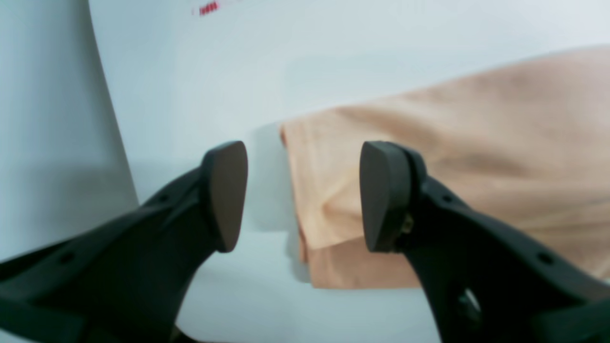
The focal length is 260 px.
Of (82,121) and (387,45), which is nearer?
(387,45)

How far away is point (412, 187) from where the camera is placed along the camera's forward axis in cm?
8.2

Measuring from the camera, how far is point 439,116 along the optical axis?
200mm

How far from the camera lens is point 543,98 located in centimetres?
17.6

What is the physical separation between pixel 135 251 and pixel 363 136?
0.19 meters

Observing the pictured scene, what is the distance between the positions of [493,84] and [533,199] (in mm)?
89

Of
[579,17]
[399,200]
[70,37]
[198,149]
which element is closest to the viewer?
[399,200]

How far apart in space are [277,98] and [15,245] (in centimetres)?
42.4

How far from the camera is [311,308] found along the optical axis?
0.26m

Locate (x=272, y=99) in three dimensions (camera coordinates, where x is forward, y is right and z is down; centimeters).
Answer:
(24.6, -3.6, -7.1)

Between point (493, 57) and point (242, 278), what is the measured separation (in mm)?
304

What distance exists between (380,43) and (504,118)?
0.355 feet

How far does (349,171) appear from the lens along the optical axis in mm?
228

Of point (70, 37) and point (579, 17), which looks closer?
point (579, 17)

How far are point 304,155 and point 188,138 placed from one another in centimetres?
14.0

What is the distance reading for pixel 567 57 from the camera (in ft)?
0.55

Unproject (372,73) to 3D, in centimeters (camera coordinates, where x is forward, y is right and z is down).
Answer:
(21.2, 5.1, -8.3)

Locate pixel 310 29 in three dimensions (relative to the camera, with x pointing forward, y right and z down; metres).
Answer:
(0.224, 0.000, -0.126)

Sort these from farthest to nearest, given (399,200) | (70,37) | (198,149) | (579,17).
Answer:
(70,37) → (198,149) → (579,17) → (399,200)

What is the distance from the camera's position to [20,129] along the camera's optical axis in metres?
0.34

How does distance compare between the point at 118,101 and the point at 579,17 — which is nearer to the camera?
the point at 579,17

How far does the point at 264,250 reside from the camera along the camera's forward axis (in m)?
0.27

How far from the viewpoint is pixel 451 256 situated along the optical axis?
7.0 centimetres
